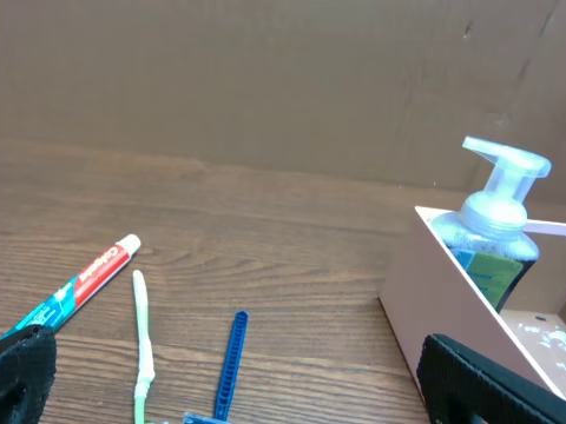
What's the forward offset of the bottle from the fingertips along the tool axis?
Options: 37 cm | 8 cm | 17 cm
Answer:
17 cm
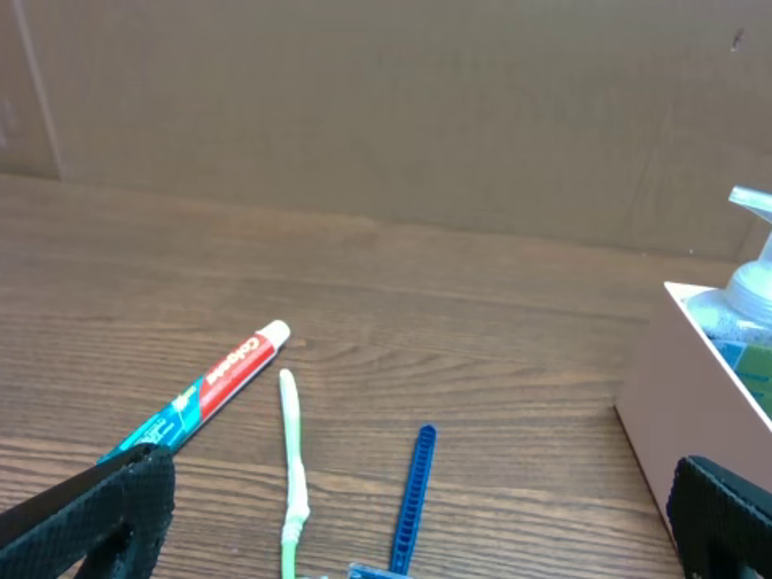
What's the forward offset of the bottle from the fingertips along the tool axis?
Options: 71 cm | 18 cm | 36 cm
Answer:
18 cm
